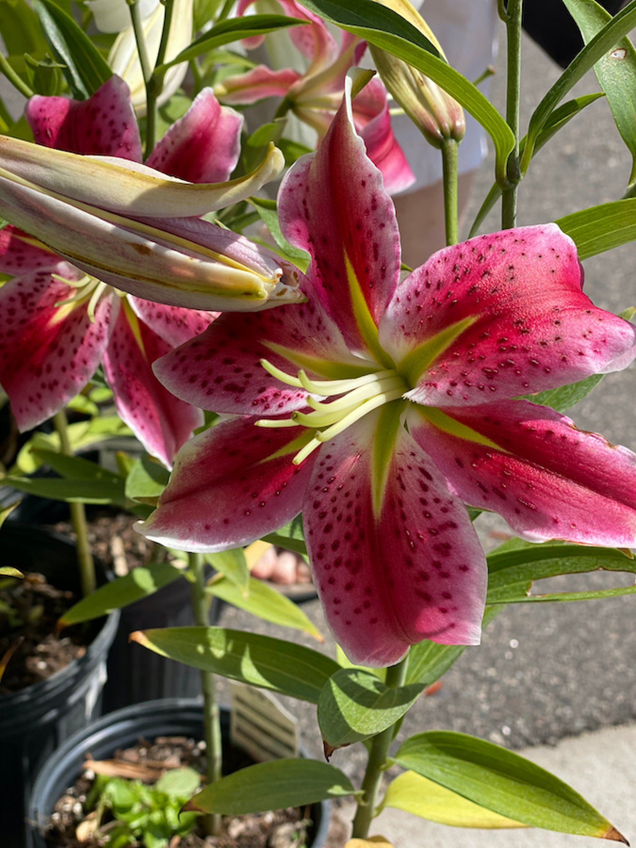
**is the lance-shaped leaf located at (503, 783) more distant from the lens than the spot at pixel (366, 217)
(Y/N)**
Y

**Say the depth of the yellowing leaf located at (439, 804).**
about 75.7 centimeters

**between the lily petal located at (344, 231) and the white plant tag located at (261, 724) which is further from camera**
the white plant tag

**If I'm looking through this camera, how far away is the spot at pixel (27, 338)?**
about 66.9 centimeters

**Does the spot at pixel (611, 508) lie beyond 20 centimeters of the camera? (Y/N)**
Y

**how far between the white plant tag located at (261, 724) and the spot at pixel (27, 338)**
about 31.4 centimeters

